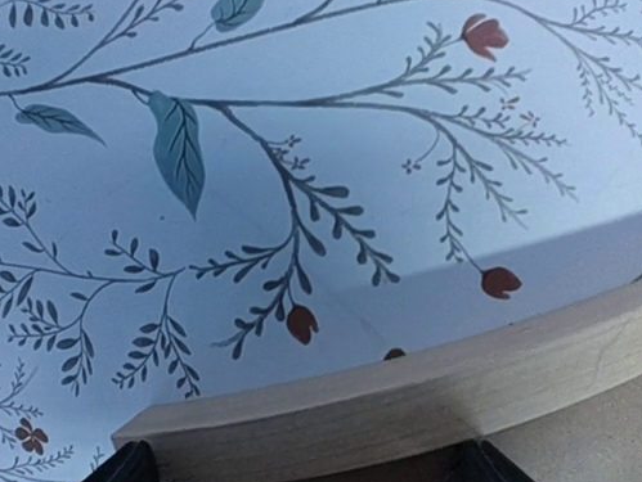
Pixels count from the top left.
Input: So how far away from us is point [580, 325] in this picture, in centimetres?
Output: 9.2 cm
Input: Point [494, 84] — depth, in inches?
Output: 4.6 in
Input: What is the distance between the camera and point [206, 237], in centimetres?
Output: 12.0 cm
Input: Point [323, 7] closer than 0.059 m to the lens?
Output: No
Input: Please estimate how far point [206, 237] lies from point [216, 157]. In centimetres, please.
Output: 2.3 cm
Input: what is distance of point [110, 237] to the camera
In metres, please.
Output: 0.121 m
